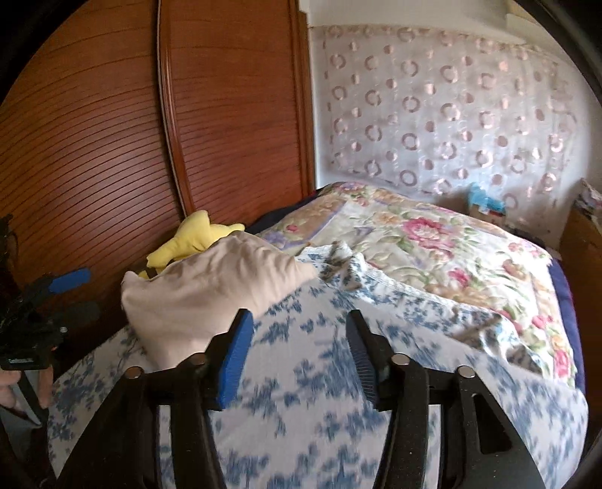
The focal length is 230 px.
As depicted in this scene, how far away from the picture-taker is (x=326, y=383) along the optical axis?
21.6cm

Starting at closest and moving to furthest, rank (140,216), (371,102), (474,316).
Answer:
(474,316) → (140,216) → (371,102)

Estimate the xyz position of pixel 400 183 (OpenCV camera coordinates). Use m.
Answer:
(0.851, -0.614, 1.790)

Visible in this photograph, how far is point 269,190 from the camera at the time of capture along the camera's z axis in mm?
1057

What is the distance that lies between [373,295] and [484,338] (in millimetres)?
340

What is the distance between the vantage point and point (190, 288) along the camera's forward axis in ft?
0.944

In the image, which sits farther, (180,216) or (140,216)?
(180,216)

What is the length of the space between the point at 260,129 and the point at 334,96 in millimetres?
1276

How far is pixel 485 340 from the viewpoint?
1.350 feet

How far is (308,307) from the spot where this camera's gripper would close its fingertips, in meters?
0.177

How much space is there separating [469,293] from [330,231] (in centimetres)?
57.9

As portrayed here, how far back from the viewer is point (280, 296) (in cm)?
31.5

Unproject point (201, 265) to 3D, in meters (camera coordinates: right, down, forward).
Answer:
(-0.140, 0.013, 0.318)

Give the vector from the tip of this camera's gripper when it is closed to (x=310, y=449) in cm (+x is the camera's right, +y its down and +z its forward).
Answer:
(0.9, 13.8, 2.9)

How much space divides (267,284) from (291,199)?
967 millimetres

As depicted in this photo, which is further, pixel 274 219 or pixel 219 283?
pixel 274 219

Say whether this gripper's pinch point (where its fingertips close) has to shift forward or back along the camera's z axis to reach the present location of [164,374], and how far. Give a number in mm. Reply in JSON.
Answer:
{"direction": "back", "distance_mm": 60}

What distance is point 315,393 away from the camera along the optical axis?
208 millimetres

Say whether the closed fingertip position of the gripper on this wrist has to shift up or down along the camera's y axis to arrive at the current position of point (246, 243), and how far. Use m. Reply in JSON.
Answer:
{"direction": "up", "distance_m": 0.056}

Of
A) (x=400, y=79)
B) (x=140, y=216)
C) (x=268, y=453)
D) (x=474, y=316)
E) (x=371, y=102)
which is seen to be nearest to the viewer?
(x=268, y=453)

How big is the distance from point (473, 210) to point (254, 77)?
158.7cm

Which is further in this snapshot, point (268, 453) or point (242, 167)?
point (242, 167)

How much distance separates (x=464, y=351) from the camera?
21.9cm

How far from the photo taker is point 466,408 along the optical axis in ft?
0.162

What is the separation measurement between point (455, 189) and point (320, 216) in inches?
51.56

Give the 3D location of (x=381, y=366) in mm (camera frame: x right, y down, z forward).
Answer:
(31, 41, 77)

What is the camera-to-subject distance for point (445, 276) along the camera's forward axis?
2.264 feet
